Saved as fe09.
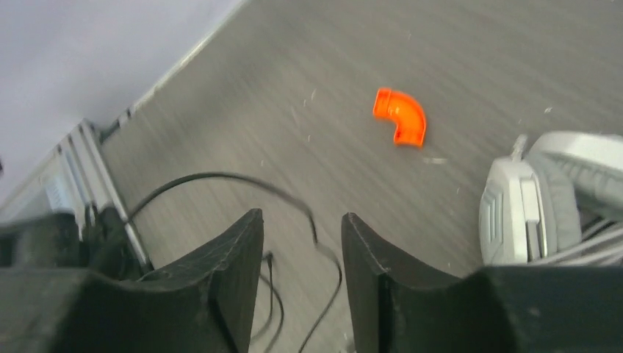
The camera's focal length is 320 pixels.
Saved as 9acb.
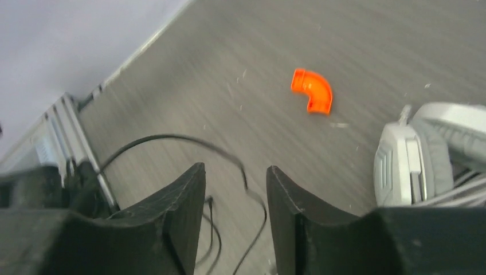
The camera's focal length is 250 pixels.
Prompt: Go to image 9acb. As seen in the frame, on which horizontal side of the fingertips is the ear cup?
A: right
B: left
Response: A: right

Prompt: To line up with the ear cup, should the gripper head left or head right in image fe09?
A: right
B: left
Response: A: right

